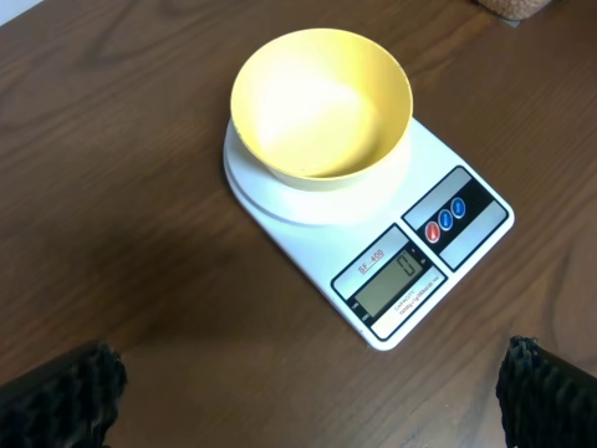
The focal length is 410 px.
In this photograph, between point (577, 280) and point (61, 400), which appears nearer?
point (61, 400)

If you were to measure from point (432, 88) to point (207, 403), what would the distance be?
320mm

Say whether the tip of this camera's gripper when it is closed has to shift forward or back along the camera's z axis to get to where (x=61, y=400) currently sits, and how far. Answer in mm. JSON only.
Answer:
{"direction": "back", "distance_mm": 17}

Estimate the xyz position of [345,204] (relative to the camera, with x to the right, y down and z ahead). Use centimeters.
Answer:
(3.4, -1.4, 28.8)

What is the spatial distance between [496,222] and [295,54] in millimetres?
194

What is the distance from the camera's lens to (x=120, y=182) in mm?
343

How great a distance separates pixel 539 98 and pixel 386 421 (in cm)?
30.6

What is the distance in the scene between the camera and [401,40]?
1.272ft

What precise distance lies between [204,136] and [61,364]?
0.297m

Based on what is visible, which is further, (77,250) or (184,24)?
(184,24)

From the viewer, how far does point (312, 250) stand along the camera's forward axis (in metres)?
0.290

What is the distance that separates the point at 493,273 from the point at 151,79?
13.53 inches

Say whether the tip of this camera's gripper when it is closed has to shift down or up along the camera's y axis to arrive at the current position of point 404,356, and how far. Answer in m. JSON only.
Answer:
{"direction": "down", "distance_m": 0.059}

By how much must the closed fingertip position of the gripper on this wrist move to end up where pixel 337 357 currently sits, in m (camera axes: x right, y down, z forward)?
(0.025, 0.060, 0.187)

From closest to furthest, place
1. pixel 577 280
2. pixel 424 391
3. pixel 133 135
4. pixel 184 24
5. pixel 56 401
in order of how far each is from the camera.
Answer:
pixel 56 401 < pixel 424 391 < pixel 577 280 < pixel 133 135 < pixel 184 24

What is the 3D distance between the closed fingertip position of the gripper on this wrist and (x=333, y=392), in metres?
0.198

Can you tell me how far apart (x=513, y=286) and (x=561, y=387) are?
0.805ft

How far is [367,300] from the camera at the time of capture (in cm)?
27.9

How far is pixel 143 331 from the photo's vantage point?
0.971 feet

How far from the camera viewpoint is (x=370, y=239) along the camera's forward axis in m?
0.291

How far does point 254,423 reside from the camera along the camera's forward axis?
27.0cm

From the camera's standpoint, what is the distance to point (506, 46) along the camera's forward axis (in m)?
0.379

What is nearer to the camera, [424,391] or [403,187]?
[424,391]

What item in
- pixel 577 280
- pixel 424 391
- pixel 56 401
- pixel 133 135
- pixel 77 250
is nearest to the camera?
pixel 56 401

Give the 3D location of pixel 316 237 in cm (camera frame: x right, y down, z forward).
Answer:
(1.4, 0.9, 29.4)

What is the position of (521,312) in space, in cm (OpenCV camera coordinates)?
(16.4, 6.5, 28.7)

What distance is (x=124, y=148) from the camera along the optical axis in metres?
0.355
